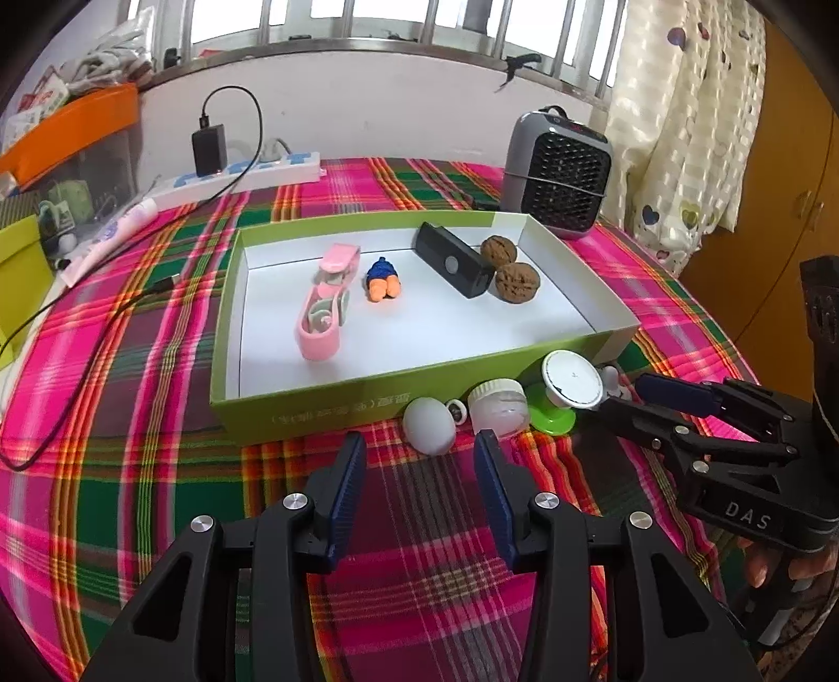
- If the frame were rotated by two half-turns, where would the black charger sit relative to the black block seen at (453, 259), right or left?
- left
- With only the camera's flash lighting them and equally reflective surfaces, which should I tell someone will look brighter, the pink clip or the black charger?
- the pink clip
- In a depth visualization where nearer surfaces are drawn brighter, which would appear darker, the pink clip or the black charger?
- the black charger
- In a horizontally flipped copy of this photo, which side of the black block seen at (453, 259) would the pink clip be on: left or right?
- right
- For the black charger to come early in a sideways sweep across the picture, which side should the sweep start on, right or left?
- left
